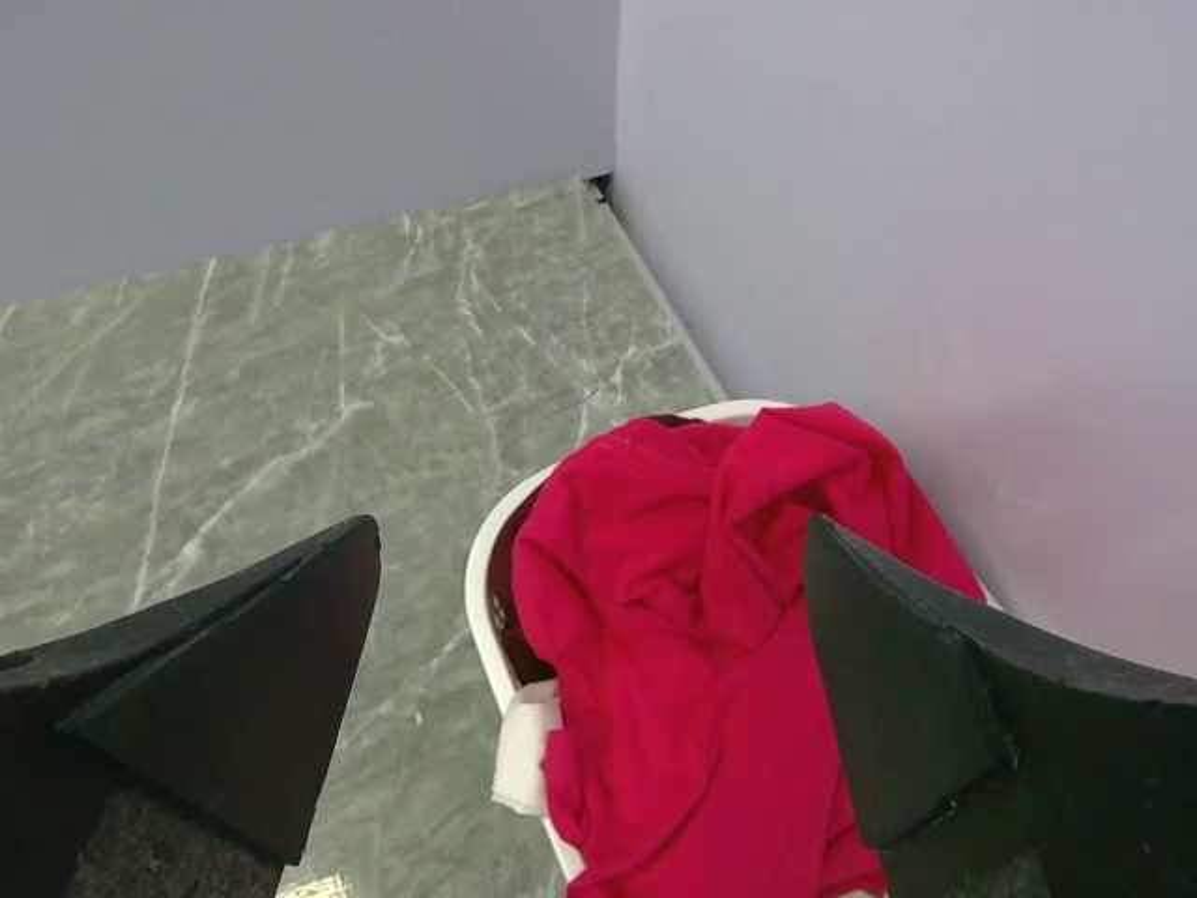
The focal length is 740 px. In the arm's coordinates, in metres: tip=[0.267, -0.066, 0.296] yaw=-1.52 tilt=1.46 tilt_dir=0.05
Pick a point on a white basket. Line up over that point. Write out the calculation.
White basket: at (481, 564)
Spot straight below the gripper: (591, 747)
Offset right in the image ≈ -0.057 m
Offset up in the image ≈ 0.087 m
Image right, in the arm's axes = (cos(yaw), sin(yaw)) = (cos(-1.52), sin(-1.52)) = (0.051, -0.999)
Image up, in the arm's axes = (-sin(yaw), cos(yaw)) = (0.999, 0.051)
Move = offset right × image right + offset up × image up = -0.057 × (0.051, -0.999) + 0.087 × (0.999, 0.051) = (0.084, 0.061) m
New position = tip + move = (0.267, -0.066) + (0.084, 0.061) = (0.351, -0.005) m
Distance to move = √(0.084² + 0.061²) = 0.104 m
Lined up before the move (within 0.02 m)? 0.104 ≥ 0.02, so no
